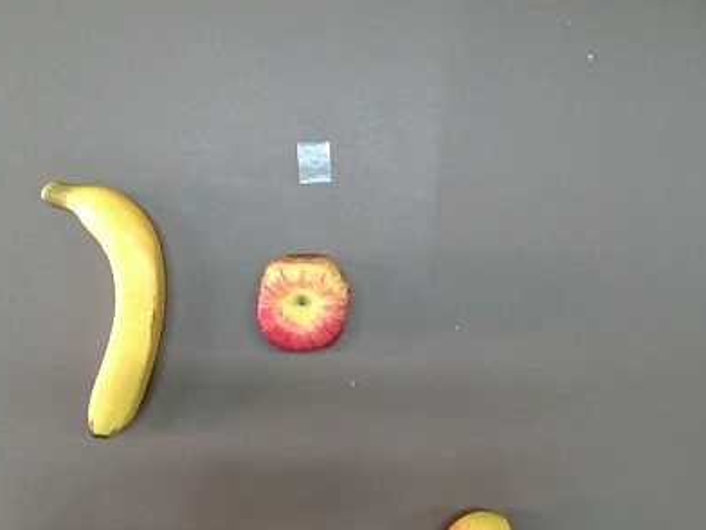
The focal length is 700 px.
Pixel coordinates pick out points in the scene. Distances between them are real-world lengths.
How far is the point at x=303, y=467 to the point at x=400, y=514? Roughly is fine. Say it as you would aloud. Eight centimetres
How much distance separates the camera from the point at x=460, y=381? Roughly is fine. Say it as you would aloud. Fifty-three centimetres
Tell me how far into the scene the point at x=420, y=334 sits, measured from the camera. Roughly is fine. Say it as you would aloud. Fifty-three centimetres
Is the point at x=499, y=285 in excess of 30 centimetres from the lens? Yes
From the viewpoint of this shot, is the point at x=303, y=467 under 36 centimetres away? No
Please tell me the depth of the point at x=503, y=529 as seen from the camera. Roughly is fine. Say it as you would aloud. Fifty-one centimetres
